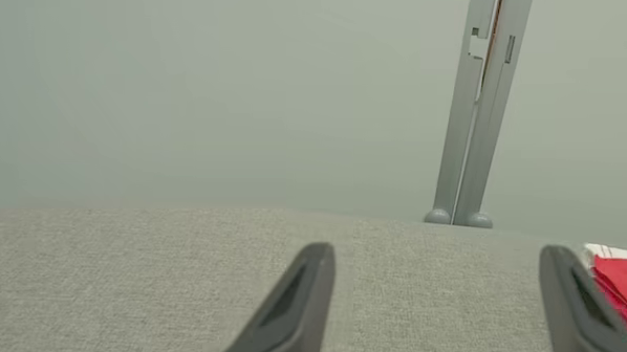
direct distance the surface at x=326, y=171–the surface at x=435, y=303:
0.447 m
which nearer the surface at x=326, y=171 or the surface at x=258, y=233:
the surface at x=258, y=233
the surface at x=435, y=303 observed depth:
0.323 m
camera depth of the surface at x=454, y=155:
0.726 m
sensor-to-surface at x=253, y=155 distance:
0.762 m
